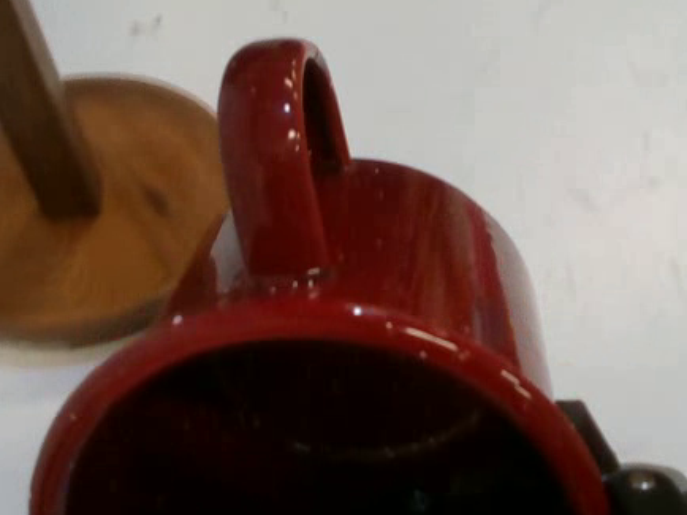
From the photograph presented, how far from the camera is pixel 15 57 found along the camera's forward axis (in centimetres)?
34.6

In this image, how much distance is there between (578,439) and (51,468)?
75 mm

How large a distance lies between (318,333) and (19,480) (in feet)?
0.88

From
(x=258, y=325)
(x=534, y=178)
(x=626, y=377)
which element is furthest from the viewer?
(x=534, y=178)

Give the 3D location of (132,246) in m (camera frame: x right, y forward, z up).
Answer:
(-0.089, 0.408, 0.005)

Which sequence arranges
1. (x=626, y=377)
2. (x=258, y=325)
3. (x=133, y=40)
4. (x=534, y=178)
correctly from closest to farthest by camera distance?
(x=258, y=325)
(x=626, y=377)
(x=534, y=178)
(x=133, y=40)

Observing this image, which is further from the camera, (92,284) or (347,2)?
(347,2)

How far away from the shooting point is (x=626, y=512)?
13.0 centimetres

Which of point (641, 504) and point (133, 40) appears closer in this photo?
point (641, 504)

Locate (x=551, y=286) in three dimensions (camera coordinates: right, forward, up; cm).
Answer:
(8.5, 39.1, -1.2)

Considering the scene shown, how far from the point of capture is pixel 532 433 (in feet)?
0.42

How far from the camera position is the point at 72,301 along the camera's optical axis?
0.39 metres

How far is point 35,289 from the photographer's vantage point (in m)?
0.39

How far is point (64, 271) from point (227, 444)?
228 millimetres

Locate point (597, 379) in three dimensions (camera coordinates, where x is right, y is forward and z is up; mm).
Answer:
(97, 361, -46)

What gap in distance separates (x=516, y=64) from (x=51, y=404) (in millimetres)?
272

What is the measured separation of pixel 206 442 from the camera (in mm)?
189

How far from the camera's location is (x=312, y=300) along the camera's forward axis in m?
0.13

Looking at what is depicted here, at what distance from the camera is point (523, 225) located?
0.41 m

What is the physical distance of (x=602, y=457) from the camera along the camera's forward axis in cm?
14.8

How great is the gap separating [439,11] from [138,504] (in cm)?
39.2

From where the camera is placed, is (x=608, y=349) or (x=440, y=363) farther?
(x=608, y=349)

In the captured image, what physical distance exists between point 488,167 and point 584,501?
1.034 ft
